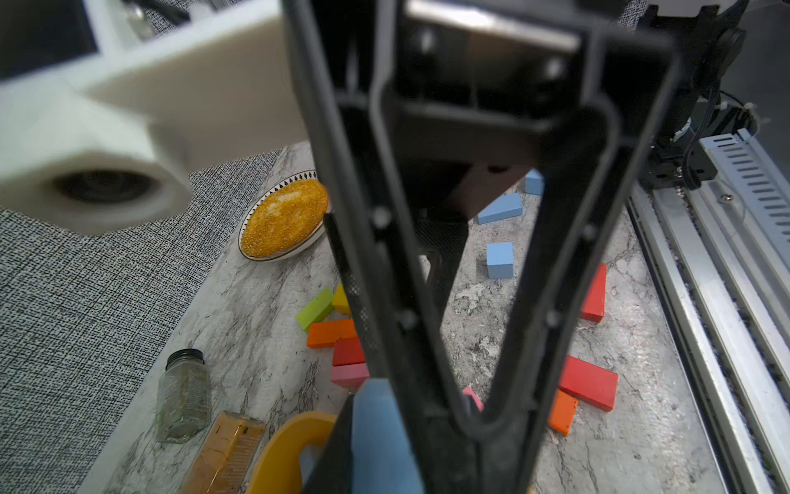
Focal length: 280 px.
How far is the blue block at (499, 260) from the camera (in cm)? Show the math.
Actual span ≈ 3.9 cm
Edge pixels: (499, 243), (500, 278)
Span in the image = sqrt((500 - 499)^2 + (278 - 243)^2) = 35 px
Distance = focal length * actual span / span in the image = 280 * 3.9 / 35 = 31.2 cm
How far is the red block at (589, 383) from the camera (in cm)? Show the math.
Actual span ≈ 3.1 cm
Edge pixels: (583, 401), (596, 366)
Span in the image = sqrt((596 - 583)^2 + (401 - 366)^2) = 37 px
Distance = focal length * actual span / span in the image = 280 * 3.1 / 37 = 23.5 cm
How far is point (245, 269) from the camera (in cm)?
49.6
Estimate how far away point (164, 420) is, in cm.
33.0
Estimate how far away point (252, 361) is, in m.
0.38
